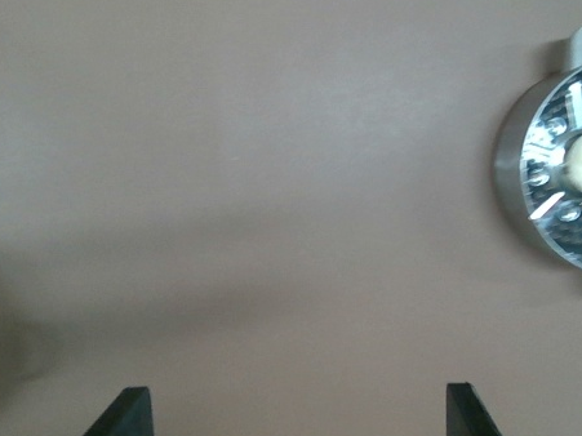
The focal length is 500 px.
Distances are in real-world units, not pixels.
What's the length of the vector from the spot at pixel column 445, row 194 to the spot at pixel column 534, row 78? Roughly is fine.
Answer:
17 centimeters.
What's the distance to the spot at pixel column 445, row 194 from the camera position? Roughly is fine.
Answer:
57 centimeters.
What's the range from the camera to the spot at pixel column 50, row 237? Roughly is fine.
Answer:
59 centimeters.
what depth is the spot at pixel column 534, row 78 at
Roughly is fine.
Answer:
55 centimeters.
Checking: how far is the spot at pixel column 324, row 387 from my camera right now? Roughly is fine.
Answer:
60 centimeters.
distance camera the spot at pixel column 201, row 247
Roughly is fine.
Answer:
58 centimeters.
